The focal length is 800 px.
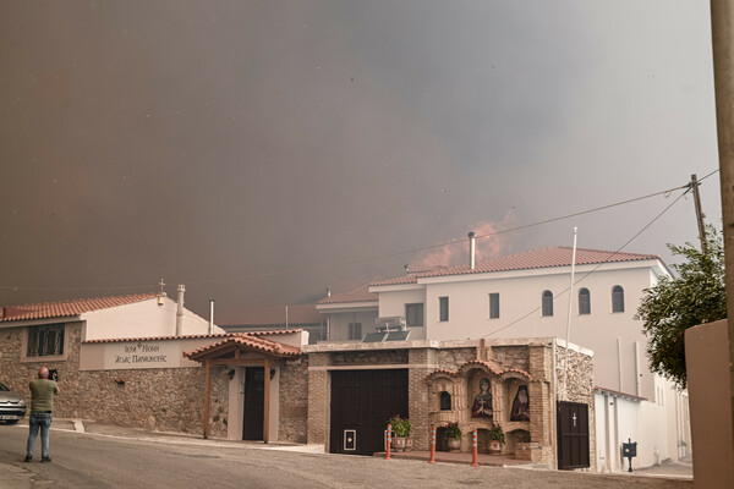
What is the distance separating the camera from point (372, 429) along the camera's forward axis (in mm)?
28141

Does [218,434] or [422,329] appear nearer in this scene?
[218,434]

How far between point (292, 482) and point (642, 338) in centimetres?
3488

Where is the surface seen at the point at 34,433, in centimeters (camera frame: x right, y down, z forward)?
(-663, 377, 1602)

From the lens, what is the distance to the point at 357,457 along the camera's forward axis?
22.0 m

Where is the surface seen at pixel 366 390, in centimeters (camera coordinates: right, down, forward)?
(-2, 518, 2845)

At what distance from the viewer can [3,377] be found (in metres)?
36.8

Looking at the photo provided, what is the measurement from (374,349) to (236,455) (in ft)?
27.8

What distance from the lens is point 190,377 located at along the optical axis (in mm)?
30984

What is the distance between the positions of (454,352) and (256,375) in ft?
25.2

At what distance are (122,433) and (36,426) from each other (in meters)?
13.5

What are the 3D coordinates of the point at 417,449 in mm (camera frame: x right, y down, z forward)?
(1689, 6817, 26688)

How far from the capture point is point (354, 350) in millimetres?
28375

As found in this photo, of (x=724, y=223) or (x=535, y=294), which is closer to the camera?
(x=724, y=223)

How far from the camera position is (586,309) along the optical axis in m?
48.4

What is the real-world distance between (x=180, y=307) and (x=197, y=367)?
10.6 metres

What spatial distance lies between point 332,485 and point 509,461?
10592 mm

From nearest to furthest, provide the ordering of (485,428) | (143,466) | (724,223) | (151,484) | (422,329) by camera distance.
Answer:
(724,223) → (151,484) → (143,466) → (485,428) → (422,329)

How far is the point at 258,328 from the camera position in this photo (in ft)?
246

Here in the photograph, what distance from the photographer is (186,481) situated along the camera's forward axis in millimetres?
14422

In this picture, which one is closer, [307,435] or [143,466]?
[143,466]

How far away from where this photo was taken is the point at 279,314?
75.6m

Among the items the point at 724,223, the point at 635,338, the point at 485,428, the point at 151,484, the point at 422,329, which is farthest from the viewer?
the point at 422,329
